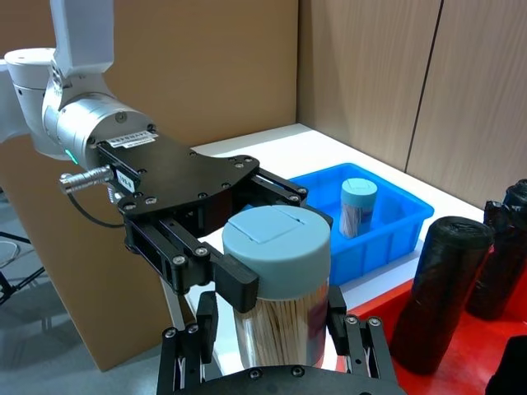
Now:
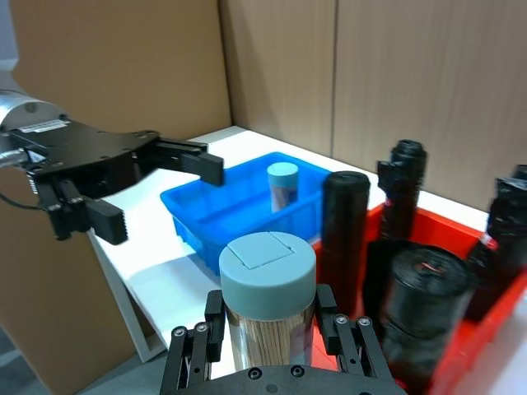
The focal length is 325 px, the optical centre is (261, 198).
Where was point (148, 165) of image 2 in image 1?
[239, 200]
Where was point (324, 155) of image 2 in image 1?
[398, 169]
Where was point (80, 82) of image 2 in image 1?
[153, 69]
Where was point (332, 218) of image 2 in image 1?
[433, 270]
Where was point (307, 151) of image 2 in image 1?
[378, 161]
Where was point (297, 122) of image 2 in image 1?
[371, 129]
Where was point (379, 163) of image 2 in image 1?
[489, 203]
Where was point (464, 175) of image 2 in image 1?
out of view
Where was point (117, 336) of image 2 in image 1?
[158, 319]
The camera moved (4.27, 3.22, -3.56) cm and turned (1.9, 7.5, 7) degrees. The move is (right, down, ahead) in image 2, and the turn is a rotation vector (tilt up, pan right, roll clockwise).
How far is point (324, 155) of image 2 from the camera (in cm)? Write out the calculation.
Match in image 1: (398, 169)
Lens distortion: small
With the camera's turn undone = (398, 169) rotated by (-1.9, -7.5, -7) degrees = (346, 168)
Shift in x = 346 - 324 = 22 px
Pixels from centre = 346 - 261 = 85 px
Depth = (focal length * move right - pixels from centre * move ahead) / shift = (325 * 4.27 - 85 * (-3.56)) / 22 = (1387.75 - (-302.6)) / 22 = 1690.35 / 22 = 76.8 cm
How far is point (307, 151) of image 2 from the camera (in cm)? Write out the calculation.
Match in image 1: (378, 161)
Lens distortion: small
With the camera's turn undone = (378, 161) rotated by (-1.9, -7.5, -7) degrees = (327, 162)
Shift in x = 327 - 307 = 20 px
Pixels from centre = 327 - 261 = 66 px
Depth = (focal length * move right - pixels from centre * move ahead) / shift = (325 * 4.27 - 66 * (-3.56)) / 20 = (1387.75 - (-234.96)) / 20 = 1622.71 / 20 = 81.1 cm
